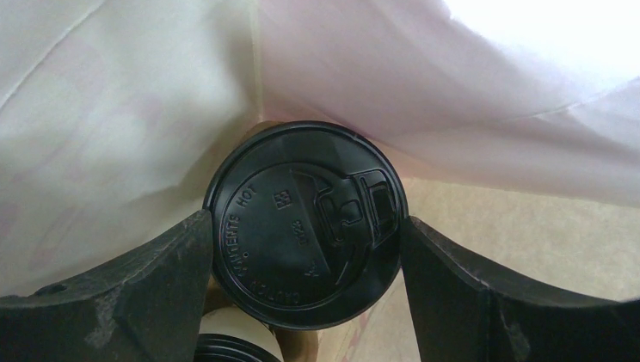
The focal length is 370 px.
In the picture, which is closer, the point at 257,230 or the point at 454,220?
the point at 257,230

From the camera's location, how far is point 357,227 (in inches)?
5.70

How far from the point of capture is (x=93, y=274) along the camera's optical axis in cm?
8.6

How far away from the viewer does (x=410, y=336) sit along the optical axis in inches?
9.23

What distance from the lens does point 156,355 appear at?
0.093m

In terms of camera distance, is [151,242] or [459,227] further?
[459,227]

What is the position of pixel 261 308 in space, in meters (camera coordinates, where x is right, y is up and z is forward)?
(-0.023, -0.050, 0.146)

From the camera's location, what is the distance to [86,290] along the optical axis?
0.073 metres

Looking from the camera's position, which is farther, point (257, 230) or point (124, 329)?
point (257, 230)

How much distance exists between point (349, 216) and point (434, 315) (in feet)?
0.165

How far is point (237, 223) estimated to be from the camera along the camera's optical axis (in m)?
0.143

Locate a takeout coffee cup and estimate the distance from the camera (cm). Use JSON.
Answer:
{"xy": [303, 227], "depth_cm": 14.6}

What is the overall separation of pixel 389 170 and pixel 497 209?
4.82 inches

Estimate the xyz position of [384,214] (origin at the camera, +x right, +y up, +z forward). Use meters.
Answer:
(0.025, -0.013, 0.145)

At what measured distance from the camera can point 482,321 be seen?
7.7 cm

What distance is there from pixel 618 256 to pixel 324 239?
165 millimetres

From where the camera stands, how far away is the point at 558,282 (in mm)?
215

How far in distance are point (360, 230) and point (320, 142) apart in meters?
0.038
